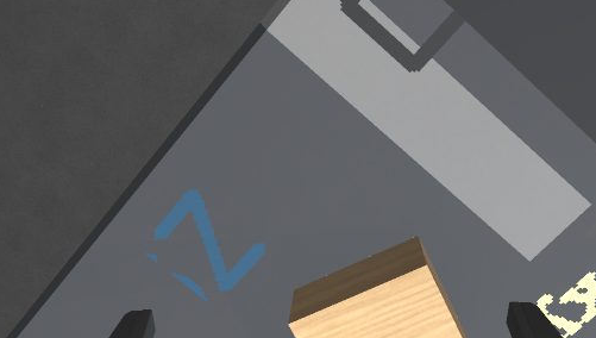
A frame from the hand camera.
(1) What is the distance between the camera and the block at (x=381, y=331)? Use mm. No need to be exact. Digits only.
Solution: 129
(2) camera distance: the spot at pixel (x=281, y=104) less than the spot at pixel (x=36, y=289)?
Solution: yes
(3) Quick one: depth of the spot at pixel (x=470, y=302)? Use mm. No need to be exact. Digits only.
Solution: 143
